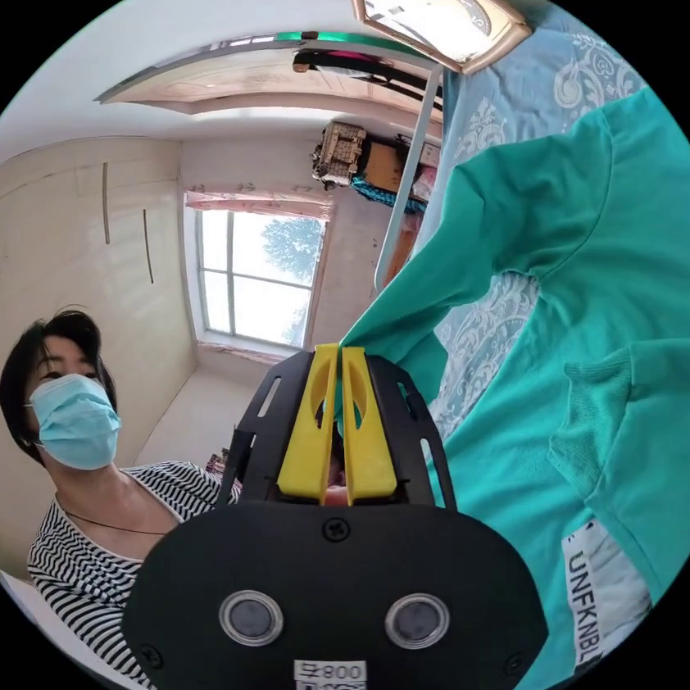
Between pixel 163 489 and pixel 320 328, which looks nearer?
pixel 163 489

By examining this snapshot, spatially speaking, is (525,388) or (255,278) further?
(255,278)

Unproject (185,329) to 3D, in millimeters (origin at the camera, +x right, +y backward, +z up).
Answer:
(-2780, -3427, 288)

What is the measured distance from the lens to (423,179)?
1.518m

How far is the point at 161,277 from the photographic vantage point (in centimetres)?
252.7

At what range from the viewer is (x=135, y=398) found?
2.375 m

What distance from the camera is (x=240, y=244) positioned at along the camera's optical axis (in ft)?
9.791

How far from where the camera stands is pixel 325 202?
2.330 m

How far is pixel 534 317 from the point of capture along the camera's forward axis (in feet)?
0.674

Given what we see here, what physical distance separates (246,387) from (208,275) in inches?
81.83

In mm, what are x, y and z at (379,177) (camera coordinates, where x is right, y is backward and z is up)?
(302, -1676, 1444)

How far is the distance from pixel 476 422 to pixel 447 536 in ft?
0.889

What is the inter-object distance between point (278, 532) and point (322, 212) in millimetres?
2845

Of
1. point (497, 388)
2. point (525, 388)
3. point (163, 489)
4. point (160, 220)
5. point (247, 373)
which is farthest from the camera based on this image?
point (247, 373)

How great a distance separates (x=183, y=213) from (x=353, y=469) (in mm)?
3797

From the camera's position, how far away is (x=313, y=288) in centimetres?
319.3

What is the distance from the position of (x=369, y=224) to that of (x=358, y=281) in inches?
30.87

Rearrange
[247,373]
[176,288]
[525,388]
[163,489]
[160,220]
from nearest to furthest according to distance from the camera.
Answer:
[525,388]
[163,489]
[160,220]
[176,288]
[247,373]

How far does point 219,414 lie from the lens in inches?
135.34

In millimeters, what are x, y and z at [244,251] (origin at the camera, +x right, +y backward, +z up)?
(-1474, -3049, 1387)

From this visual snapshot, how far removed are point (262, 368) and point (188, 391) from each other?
149.0cm

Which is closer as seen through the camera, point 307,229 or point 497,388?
point 497,388

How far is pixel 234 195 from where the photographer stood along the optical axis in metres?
2.307
